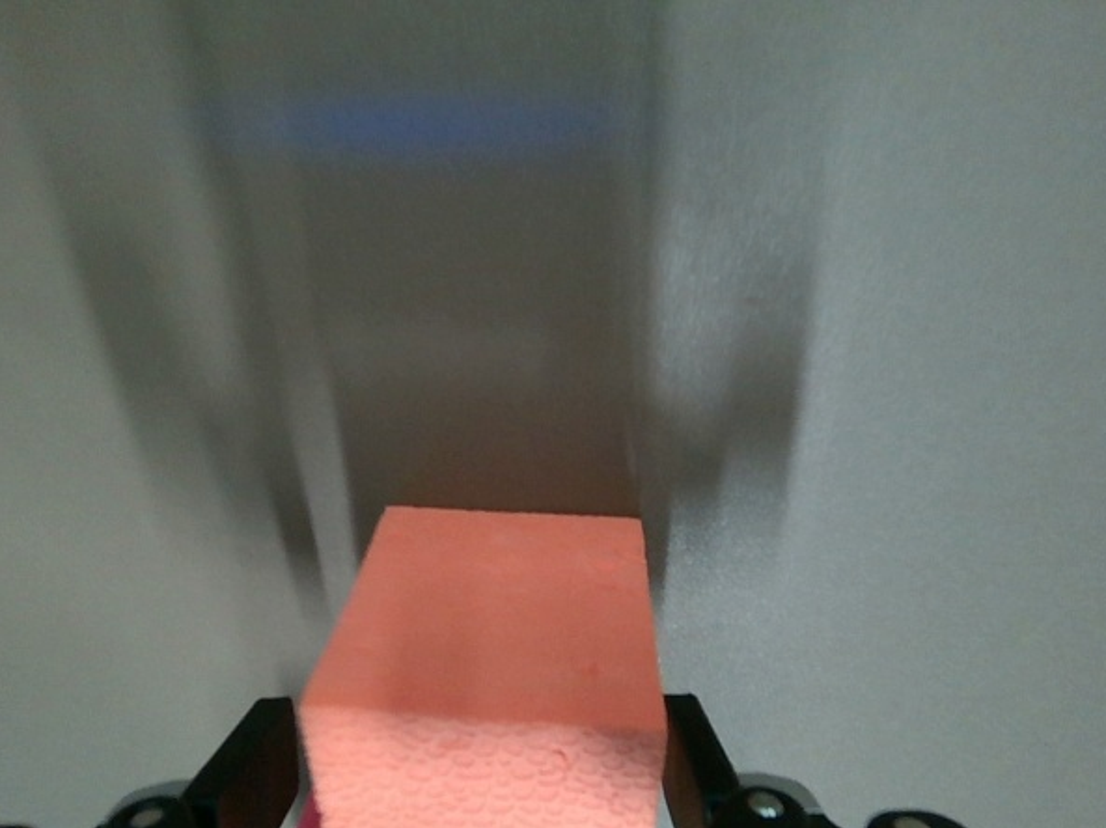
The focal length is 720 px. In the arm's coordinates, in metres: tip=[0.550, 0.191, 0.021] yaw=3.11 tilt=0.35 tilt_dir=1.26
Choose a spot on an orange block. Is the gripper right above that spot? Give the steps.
Orange block: at (482, 718)
Spot straight below the gripper: (479, 713)
Error right in the image: about 0.008 m
Error up in the image: about 0.039 m
Image right, in the arm's axes = (cos(yaw), sin(yaw)) = (cos(3.11), sin(3.11)) = (-1.000, 0.032)
Image up, in the arm's axes = (-sin(yaw), cos(yaw)) = (-0.032, -1.000)
Move = error right * image right + error up * image up = 0.008 * (-1.000, 0.032) + 0.039 * (-0.032, -1.000) = (-0.009, -0.039) m
Goal = tip + move = (0.550, 0.191) + (-0.009, -0.039) = (0.541, 0.152) m
Distance to move = sqrt((-0.009)^2 + (-0.039)^2) = 0.040 m
Lined up (within 0.02 m)? 0.040 >= 0.02, so no
